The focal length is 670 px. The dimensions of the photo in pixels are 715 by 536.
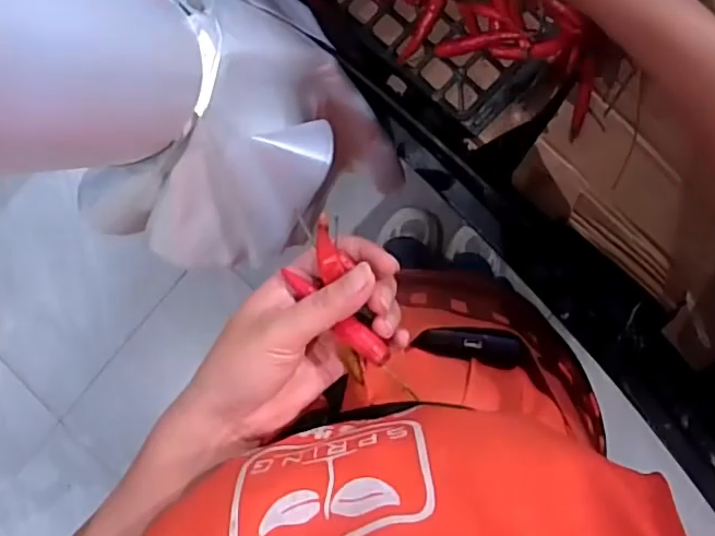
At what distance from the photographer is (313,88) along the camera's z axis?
1.416 feet

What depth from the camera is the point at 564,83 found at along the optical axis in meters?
0.47

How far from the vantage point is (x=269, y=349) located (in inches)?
12.74

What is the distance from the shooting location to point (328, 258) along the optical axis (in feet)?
1.12

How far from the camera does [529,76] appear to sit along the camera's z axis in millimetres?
469

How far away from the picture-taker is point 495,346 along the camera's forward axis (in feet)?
1.47

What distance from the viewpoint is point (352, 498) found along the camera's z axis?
0.840ft

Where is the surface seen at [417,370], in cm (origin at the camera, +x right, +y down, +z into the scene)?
(4.0, 6.6, 43.4)

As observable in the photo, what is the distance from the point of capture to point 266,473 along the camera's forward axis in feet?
0.94

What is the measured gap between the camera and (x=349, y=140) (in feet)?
1.66

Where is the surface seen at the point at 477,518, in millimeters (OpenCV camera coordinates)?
(46, 91, 233)
